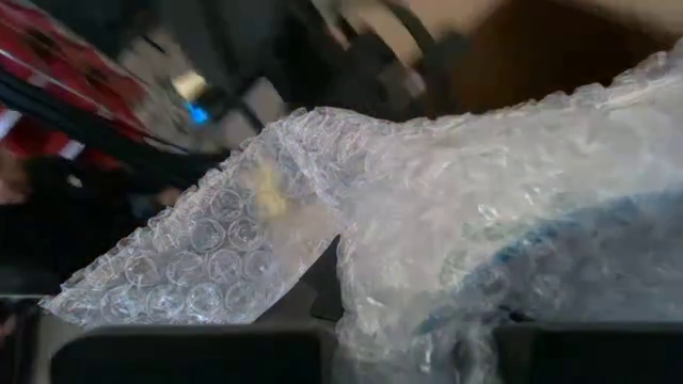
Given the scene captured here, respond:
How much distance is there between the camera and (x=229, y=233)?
15.6cm

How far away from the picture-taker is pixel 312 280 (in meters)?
0.073

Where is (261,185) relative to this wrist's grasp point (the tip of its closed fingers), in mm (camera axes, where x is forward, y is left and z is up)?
(49, 46, 23)

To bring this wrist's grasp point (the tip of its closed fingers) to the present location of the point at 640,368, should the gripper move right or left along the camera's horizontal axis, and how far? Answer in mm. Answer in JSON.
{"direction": "right", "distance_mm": 21}

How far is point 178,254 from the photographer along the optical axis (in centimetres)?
15.4

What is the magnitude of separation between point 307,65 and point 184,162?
17.47 inches

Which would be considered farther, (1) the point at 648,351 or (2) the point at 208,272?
(2) the point at 208,272

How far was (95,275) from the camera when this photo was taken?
0.148m

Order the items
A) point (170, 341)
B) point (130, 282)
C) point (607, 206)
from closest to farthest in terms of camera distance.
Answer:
1. point (170, 341)
2. point (607, 206)
3. point (130, 282)

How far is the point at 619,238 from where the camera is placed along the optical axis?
0.079m

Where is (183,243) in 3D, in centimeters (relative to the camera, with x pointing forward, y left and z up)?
(15.4, 7.0, -2.2)

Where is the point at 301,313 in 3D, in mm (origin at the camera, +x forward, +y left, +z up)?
(61, 7, -21)

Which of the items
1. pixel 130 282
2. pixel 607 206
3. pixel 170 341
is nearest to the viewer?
pixel 170 341

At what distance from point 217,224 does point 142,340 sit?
0.126 m

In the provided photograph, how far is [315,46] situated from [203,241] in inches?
6.25

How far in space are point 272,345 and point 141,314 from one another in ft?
0.492

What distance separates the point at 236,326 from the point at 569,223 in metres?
0.074

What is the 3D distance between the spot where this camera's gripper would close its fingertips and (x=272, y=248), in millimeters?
65

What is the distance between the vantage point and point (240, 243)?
0.516 feet

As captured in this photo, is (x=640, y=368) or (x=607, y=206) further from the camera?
(x=607, y=206)

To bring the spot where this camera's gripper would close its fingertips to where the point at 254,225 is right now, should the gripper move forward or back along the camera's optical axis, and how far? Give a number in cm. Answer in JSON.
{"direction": "forward", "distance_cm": 4.9}

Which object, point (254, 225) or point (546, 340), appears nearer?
point (546, 340)

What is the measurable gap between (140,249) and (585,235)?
0.161 meters

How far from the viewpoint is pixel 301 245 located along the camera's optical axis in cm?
15.9

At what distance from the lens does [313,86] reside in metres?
0.249

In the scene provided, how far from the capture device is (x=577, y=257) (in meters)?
0.078

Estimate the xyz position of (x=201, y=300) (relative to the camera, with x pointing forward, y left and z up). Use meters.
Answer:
(0.156, 0.063, -0.048)
